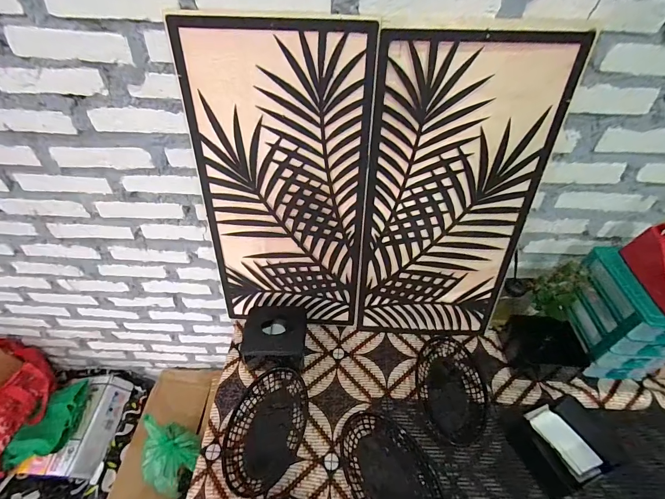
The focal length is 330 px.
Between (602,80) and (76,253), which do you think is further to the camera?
(76,253)

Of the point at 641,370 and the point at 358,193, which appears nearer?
the point at 358,193

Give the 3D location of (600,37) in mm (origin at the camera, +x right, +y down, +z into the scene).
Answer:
(380, -301, 472)

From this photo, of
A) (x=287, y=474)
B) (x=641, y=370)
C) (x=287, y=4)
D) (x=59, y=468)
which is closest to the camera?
(x=287, y=4)

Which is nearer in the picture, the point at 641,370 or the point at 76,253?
the point at 641,370

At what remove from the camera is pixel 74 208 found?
2.464ft

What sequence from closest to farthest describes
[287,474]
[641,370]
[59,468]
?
[287,474] < [641,370] < [59,468]

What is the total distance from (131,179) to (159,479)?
86.9 centimetres

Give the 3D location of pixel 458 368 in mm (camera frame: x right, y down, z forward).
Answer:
(271, 256, 715)

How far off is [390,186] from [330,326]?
374 millimetres

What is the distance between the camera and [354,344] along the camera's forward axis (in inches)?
30.29

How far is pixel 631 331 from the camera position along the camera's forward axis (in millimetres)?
609

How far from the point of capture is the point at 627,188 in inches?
26.07

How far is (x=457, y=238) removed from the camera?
25.87 inches

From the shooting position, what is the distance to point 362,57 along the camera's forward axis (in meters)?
0.490

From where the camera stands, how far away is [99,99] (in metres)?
0.573

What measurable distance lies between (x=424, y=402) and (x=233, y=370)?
0.402 meters

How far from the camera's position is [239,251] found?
2.288 feet

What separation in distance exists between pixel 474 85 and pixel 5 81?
773 mm

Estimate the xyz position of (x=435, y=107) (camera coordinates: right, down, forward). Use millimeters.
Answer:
(163, -225, 527)

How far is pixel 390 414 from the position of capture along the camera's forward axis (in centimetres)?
65.1

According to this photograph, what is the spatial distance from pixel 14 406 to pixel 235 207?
1130mm

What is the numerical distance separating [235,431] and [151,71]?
633 mm
